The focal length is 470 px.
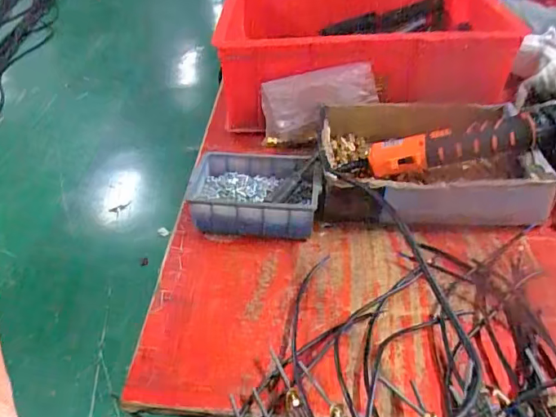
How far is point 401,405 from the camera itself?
1.256ft

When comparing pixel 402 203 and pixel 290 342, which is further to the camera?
pixel 402 203

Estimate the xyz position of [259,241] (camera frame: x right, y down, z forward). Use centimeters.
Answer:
(-2.2, 3.7, 53.8)

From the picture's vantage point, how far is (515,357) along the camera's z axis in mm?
426

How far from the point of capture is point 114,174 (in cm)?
192.6

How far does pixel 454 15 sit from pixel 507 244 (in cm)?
62.8

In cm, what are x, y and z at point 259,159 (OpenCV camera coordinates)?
(-2.4, -5.9, 56.7)

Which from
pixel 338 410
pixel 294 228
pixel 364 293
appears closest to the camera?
pixel 338 410

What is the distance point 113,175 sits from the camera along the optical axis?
76.11 inches

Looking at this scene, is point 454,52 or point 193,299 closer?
point 193,299

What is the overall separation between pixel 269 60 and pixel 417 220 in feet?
1.09

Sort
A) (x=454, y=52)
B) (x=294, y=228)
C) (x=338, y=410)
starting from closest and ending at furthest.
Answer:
(x=338, y=410)
(x=294, y=228)
(x=454, y=52)

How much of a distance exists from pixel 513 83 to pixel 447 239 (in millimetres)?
346

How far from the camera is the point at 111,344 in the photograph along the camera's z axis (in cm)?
131.8

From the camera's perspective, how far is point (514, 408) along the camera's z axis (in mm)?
365

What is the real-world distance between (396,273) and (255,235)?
0.16m

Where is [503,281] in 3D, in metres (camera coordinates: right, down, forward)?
(0.214, 0.069, 0.477)

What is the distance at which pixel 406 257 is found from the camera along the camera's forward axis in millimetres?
510

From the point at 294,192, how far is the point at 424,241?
0.15 metres

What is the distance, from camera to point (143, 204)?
1.89 metres

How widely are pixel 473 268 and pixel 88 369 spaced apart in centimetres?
110.8

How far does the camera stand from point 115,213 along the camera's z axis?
1793 millimetres
